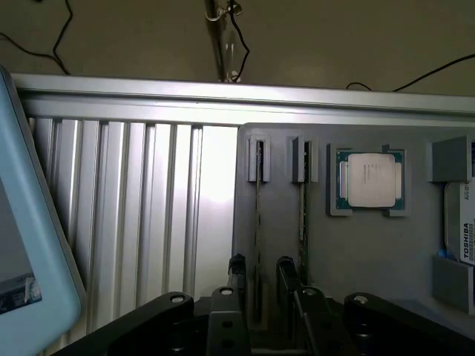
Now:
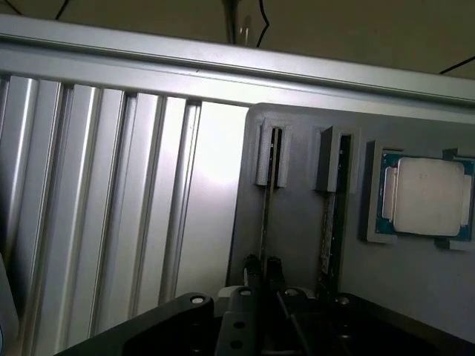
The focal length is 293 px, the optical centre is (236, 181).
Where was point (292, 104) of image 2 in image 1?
[269, 122]
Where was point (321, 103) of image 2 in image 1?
[290, 119]
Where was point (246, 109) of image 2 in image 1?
[236, 128]
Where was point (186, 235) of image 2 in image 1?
[200, 224]
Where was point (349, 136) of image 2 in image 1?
[308, 142]
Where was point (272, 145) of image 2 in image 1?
[256, 153]
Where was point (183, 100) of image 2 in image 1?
[189, 126]
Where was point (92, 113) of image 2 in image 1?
[123, 141]
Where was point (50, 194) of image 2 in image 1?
[96, 204]
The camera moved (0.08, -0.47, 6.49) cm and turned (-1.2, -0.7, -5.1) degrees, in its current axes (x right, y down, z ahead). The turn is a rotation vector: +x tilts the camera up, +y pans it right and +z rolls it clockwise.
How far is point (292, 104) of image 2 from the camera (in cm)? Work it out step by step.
Match in image 1: (269, 122)
Lens distortion: small
Without the rotation = (269, 122) rotated by (1.2, 0.7, 5.1) degrees = (278, 119)
Disparity in y = 119 - 104 = 15 px
Pixels from centre = 119 - 181 = -62 px
Depth = (focal length * move down - pixels from centre * move ahead) / disparity = (293 * (-0.47) - (-62) * 6.49) / 15 = (-137.71 - (-402.38)) / 15 = 264.67 / 15 = 17.6 cm
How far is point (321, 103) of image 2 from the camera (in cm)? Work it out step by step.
Match in image 1: (290, 119)
Lens distortion: small
Without the rotation = (290, 119) rotated by (1.2, 0.7, 5.1) degrees = (300, 118)
Disparity in x = 300 - 321 = -21 px
Pixels from centre = 300 - 236 = 64 px
Depth = (focal length * move right - pixels from centre * move ahead) / disparity = (293 * 0.08 - 64 * 6.49) / (-21) = (23.44 - 415.36) / (-21) = -391.92 / (-21) = 18.7 cm
